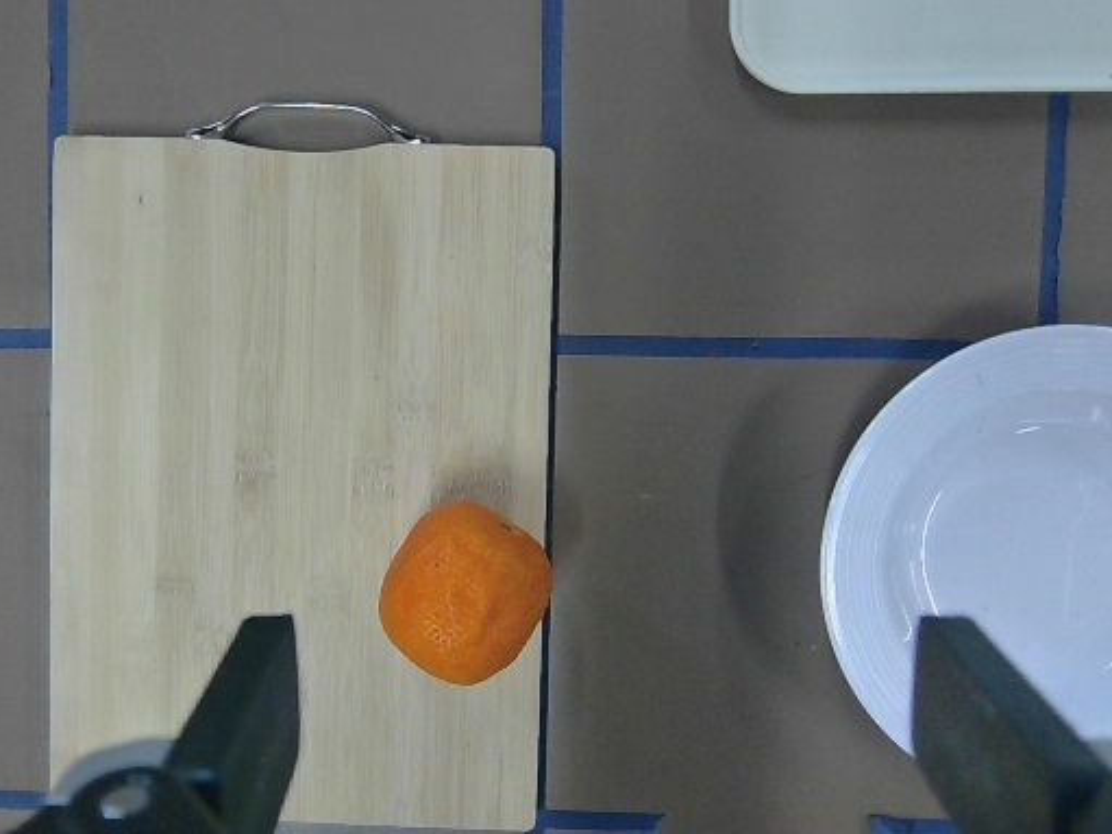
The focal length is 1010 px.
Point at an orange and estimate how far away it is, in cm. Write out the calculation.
Location: (468, 595)
Edges: (420, 667), (508, 519)
Size in the image = sqrt((508 - 420)^2 + (667 - 519)^2) = 172 px
Physical size ≈ 7.3 cm
Depth = focal length * physical size / size in the image = 1010 * 7.3 / 172 = 42.9 cm
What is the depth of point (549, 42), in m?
0.483
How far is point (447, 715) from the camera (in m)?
0.495
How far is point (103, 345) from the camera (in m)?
0.488
